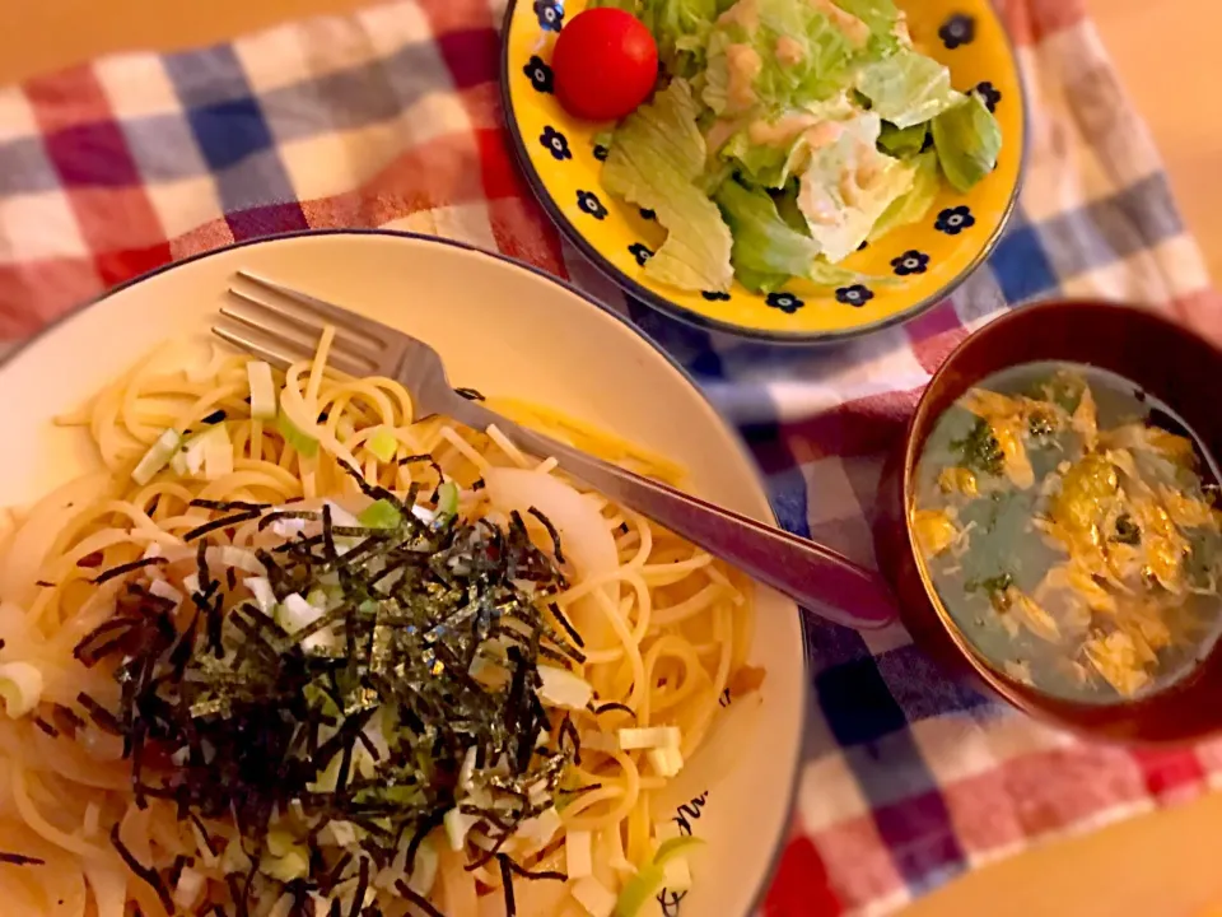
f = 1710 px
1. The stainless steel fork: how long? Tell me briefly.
It's 17.9 cm long.
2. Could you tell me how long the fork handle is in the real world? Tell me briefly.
Around 11.9 cm, longest side.
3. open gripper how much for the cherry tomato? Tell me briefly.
Looks like 2.9 cm.
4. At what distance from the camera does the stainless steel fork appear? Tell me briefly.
I'd estimate 42.3 cm.
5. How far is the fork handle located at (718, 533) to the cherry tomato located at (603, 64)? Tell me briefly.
Close to 14.4 cm.
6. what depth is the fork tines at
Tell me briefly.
About 42.0 cm.
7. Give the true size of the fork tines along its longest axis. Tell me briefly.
Approximately 4.1 cm.
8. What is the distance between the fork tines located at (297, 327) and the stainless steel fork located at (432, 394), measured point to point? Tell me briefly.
Just about 3.7 cm.
